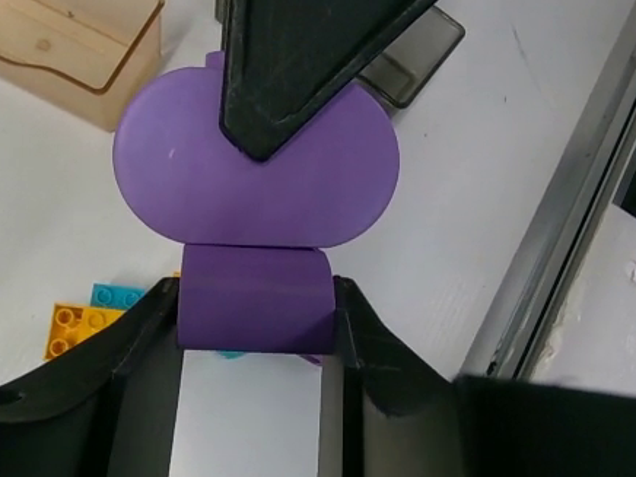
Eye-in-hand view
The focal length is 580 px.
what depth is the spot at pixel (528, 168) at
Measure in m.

Approximately 0.456 meters.

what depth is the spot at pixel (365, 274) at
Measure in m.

Approximately 0.403 meters.

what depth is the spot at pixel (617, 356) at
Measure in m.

Approximately 0.425 meters.

